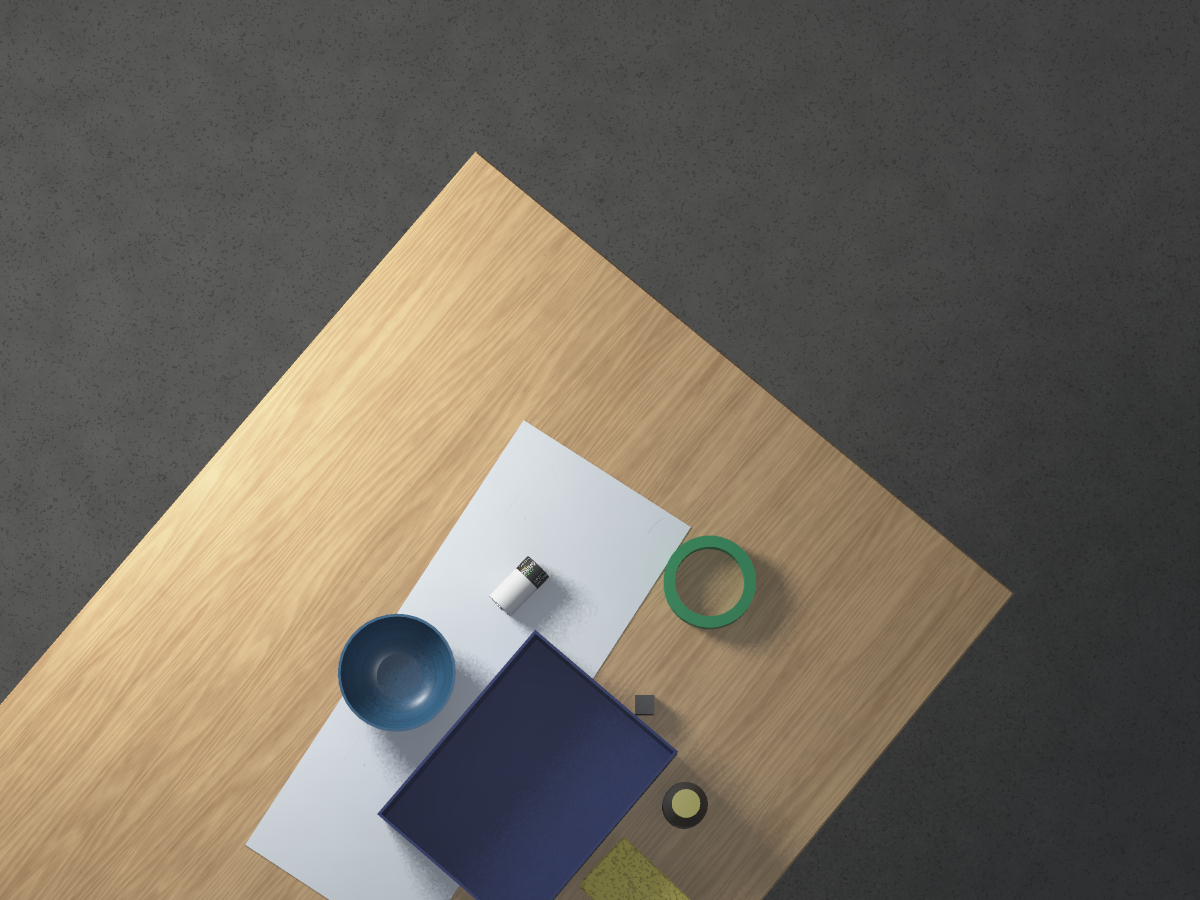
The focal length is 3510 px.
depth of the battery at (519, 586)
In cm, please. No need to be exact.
around 381 centimetres
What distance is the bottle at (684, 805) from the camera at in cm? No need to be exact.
around 372 centimetres
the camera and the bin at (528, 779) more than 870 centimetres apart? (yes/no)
no
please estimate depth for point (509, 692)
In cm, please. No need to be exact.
around 383 centimetres
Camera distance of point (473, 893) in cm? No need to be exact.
around 372 centimetres
